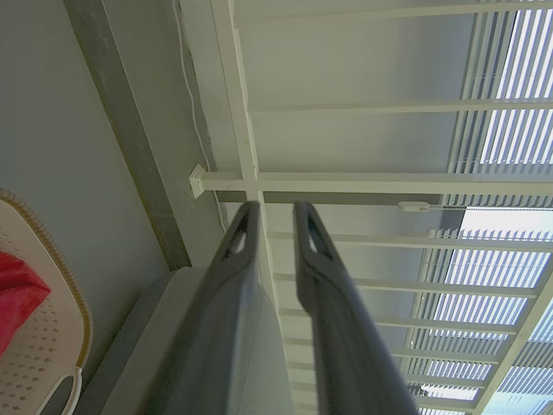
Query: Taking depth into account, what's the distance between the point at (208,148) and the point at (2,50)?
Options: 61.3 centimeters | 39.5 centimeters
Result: 61.3 centimeters
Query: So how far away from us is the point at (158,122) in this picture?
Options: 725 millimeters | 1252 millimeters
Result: 725 millimeters
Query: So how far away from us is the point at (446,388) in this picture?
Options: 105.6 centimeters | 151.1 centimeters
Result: 151.1 centimeters
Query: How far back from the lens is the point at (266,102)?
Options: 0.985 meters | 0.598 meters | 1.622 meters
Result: 0.985 meters
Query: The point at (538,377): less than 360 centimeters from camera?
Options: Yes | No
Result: Yes
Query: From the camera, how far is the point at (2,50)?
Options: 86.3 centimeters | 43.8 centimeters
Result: 43.8 centimeters
